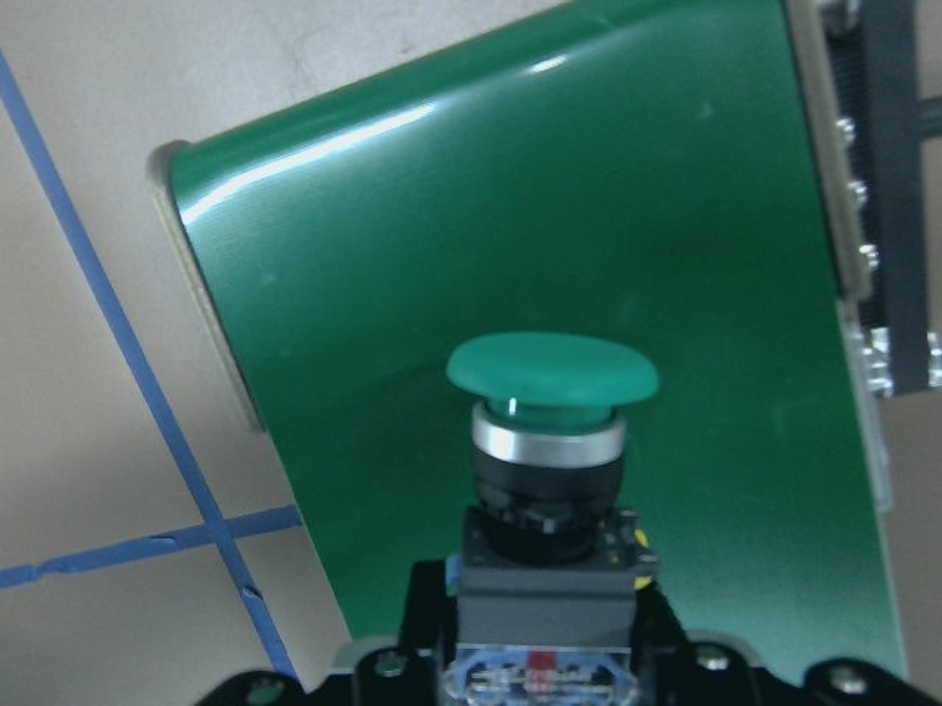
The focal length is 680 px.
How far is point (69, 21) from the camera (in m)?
0.240
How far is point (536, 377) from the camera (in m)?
0.132
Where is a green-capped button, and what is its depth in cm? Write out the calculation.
Position in the image: (554, 381)
Opposite edges: (452, 381), (657, 381)
Span in the image = 657 - 452 = 205 px
True span: about 4.2 cm
Distance from the camera = focal length * true span / span in the image = 680 * 4.2 / 205 = 13.9 cm
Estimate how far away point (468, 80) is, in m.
0.149
